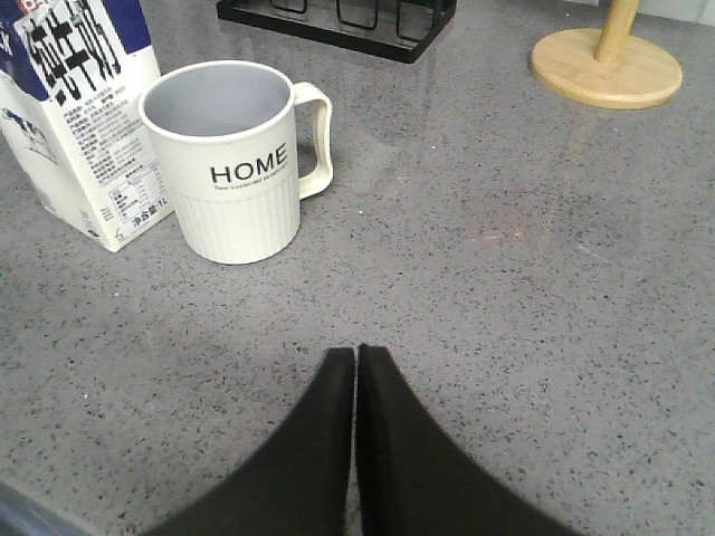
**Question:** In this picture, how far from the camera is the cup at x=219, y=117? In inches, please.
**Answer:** About 13.7 in.

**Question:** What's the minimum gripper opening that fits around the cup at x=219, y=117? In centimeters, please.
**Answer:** About 11.0 cm.

